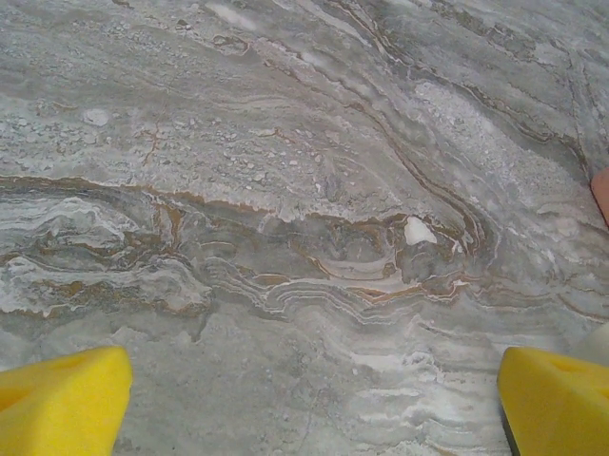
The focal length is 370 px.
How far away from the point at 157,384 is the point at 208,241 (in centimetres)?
6.3

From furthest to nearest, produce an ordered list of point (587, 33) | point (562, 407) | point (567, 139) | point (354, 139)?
1. point (587, 33)
2. point (567, 139)
3. point (354, 139)
4. point (562, 407)

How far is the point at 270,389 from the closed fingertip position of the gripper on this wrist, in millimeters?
73

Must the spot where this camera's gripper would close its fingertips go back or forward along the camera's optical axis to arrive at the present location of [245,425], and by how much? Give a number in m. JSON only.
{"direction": "forward", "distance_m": 0.055}

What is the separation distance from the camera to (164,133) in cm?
18.7

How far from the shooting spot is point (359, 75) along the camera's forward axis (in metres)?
0.256

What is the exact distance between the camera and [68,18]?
195 mm

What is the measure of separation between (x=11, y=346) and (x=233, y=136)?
132mm

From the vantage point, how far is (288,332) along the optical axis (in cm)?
16.8

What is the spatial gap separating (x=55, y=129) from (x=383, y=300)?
17.6 centimetres

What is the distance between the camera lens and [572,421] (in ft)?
0.223

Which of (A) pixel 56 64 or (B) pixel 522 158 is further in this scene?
(B) pixel 522 158

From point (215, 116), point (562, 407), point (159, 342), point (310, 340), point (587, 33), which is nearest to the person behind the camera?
point (562, 407)

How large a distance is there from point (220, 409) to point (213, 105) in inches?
5.98

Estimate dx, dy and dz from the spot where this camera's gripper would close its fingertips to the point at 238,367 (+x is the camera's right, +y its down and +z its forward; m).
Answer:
(-0.031, 0.023, 0.062)

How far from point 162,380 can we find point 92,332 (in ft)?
0.107

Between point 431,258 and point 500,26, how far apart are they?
28.2 centimetres

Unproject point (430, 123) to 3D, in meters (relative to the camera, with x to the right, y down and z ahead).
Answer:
(0.085, -0.074, 0.262)

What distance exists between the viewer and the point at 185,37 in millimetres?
217

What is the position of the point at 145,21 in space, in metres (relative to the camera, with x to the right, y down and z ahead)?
(-0.094, -0.119, 0.212)

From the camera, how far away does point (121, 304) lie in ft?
0.491

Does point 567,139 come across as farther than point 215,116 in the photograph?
Yes

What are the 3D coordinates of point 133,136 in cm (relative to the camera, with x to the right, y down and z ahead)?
(-8.6, -4.5, 18.1)

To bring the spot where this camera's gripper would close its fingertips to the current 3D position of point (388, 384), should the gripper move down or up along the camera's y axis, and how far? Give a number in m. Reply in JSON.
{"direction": "down", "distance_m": 0.038}

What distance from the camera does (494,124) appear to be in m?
0.287

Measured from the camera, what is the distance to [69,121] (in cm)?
17.3
